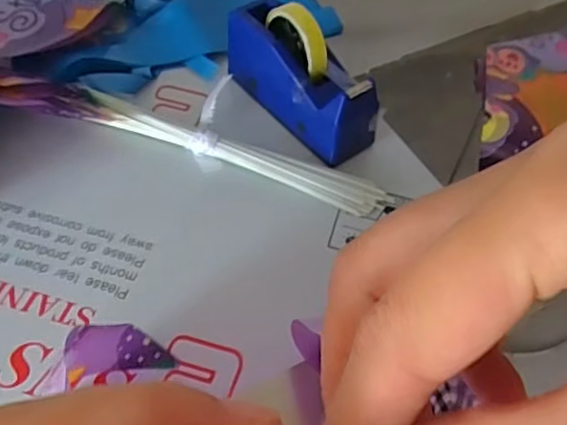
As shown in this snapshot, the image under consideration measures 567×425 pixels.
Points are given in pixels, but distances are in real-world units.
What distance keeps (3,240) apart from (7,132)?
0.614 ft

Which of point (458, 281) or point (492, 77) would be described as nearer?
point (458, 281)

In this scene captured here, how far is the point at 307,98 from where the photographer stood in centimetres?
64.8

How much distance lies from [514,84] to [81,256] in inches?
23.94

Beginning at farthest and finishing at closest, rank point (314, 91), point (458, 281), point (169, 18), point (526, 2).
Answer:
1. point (526, 2)
2. point (169, 18)
3. point (314, 91)
4. point (458, 281)

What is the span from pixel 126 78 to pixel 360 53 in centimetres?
92.3

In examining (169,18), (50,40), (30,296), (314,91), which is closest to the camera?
(30,296)

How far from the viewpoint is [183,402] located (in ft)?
0.340

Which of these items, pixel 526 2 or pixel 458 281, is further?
pixel 526 2

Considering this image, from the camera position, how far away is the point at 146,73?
0.752 metres

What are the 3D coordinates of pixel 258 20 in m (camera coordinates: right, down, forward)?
(-0.029, -0.221, 0.683)

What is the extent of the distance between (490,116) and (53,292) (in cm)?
58.0

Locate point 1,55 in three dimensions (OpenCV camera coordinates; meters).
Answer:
(-0.341, -0.189, 0.716)

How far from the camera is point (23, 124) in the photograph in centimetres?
73.7

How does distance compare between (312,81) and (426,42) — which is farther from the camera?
(426,42)

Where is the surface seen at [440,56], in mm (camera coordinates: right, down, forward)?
(427, -424, 1607)

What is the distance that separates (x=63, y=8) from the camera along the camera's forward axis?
0.782 metres

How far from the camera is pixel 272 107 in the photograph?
709 mm

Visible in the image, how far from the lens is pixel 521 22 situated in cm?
182.3

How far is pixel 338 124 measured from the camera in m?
0.630

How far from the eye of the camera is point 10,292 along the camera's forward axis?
0.564 metres

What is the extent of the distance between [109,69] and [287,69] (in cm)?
25.2

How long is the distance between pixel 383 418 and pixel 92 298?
1.660ft
